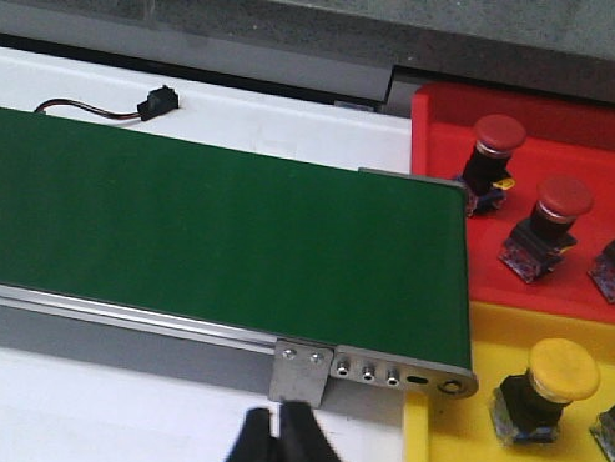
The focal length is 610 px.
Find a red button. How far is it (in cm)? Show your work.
Location: (499, 131)
Edge pixels: (478, 121), (521, 143)
Size in pixels = sqrt((521 - 478)^2 + (143 - 121)^2) = 48 px
True size: about 3.6 cm
Depth = focal length * true size / size in pixels = 610 * 3.6 / 48 = 45.8 cm
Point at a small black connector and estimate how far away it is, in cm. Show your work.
Location: (161, 100)
Edge pixels: (138, 112), (175, 94)
Size in pixels = sqrt((175 - 138)^2 + (112 - 94)^2) = 41 px
True size: about 3.8 cm
Depth = focal length * true size / size in pixels = 610 * 3.8 / 41 = 56.5 cm
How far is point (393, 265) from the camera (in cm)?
38.2
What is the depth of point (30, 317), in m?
0.421
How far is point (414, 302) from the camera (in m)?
0.366
